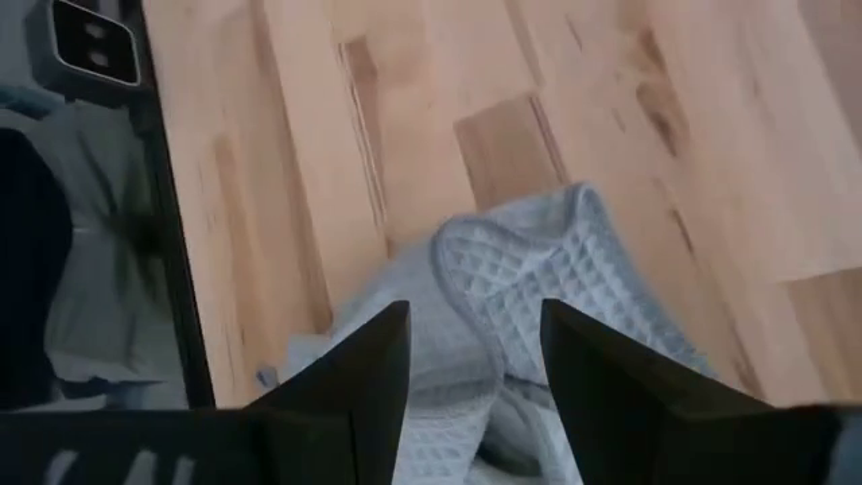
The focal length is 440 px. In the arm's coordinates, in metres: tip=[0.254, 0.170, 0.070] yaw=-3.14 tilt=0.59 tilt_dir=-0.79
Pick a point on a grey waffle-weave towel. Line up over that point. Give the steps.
Grey waffle-weave towel: pixel (513, 256)
Spot straight below the gripper: (544, 298)
Gap right in the image: about -0.010 m
Gap up in the image: about 0.017 m
Image right, in the arm's axes = (cos(yaw), sin(yaw)) = (cos(-3.14), sin(-3.14)) = (-1.000, -0.002)
Image up, in the arm's axes = (-sin(yaw), cos(yaw)) = (0.002, -1.000)
Move = gap right * image right + gap up * image up = -0.010 * (-1.000, -0.002) + 0.017 * (0.002, -1.000) = (0.010, -0.017) m
Goal = tip + move = (0.254, 0.170) + (0.010, -0.017) = (0.264, 0.153) m
Distance to move = sqrt(0.010^2 + (-0.017)^2) = 0.01972 m
Lined up to begin with (within 0.02 m)? 0.01972 < 0.02, so yes
